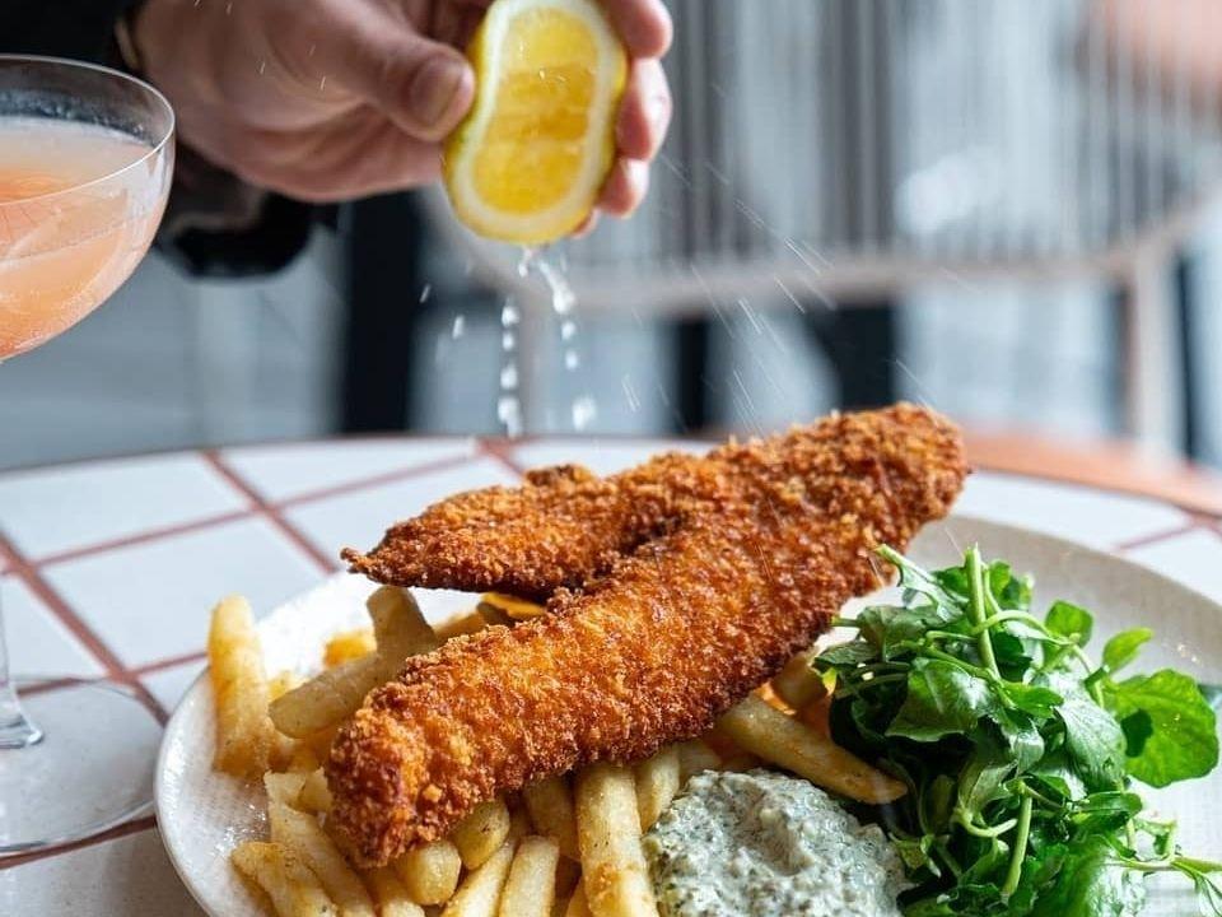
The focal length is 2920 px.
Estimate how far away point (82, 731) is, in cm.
70.4
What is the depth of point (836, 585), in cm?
66.9
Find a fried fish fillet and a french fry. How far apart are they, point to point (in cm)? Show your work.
Fried fish fillet: pixel (623, 608), depth ≈ 64.9 cm
French fry: pixel (806, 753), depth ≈ 64.1 cm
Offset across the image ≈ 5.1 cm
Depth offset = 64.9 − 64.1 = 0.8 cm
Total distance = √(offset across the image² + depth offset²) = √(5.1² + 0.8²) = 5.2 cm
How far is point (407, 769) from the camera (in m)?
0.60
